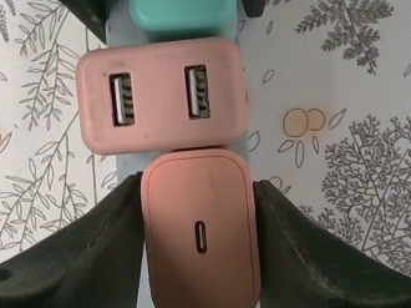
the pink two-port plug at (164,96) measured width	25 mm.
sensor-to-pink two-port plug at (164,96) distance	115 mm.
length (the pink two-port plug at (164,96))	39 mm.
